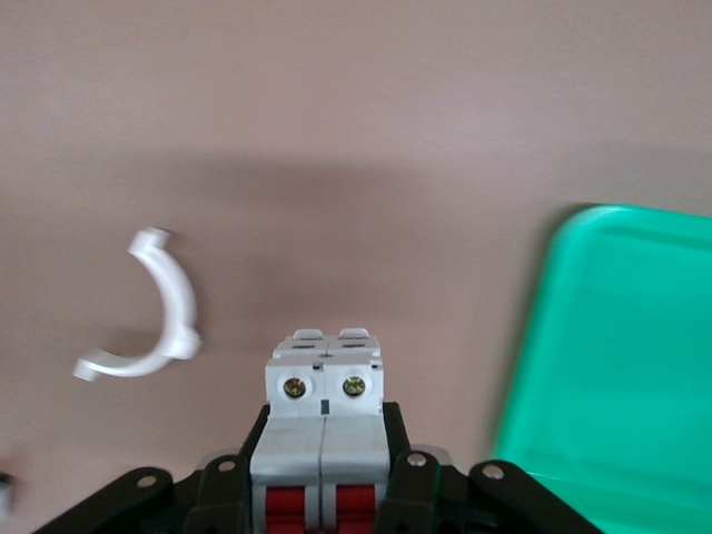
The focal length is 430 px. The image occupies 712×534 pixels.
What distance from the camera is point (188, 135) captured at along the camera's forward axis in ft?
1.071

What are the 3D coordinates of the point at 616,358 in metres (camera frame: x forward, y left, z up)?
(0.339, -0.205, -0.072)

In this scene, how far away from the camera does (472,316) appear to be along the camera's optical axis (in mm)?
341

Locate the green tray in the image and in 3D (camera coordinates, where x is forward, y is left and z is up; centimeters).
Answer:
(622, 367), at (34.1, -21.1, -7.9)

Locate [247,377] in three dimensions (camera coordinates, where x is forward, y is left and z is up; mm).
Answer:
(375, 97, -95)

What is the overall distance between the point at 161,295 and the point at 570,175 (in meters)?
0.335

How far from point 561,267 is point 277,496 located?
10.17 inches

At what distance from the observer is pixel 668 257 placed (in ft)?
1.035

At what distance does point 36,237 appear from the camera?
360mm

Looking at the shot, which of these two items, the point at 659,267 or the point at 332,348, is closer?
the point at 332,348

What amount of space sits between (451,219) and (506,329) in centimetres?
10.0

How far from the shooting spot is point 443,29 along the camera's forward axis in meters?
0.291

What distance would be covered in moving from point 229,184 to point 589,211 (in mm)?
262

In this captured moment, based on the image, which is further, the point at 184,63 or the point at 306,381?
the point at 184,63

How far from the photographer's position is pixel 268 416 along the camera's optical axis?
0.130 meters

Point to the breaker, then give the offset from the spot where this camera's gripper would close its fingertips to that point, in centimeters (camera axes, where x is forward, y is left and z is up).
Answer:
(326, 417), offset (-3.5, -0.1, 1.5)

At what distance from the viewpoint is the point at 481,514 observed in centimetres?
10.3

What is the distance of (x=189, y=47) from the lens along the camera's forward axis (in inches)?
12.20

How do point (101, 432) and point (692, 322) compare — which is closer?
point (692, 322)
